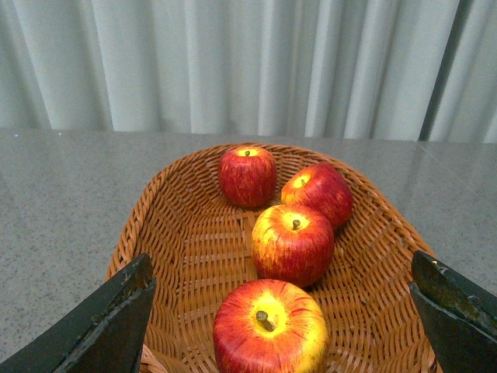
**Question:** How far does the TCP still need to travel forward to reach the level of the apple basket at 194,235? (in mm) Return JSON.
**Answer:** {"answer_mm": 192}

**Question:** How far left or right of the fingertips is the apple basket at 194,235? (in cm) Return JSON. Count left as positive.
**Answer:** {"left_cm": 6.7}

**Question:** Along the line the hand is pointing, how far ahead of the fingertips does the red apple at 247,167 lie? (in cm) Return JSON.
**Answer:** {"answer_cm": 23.1}

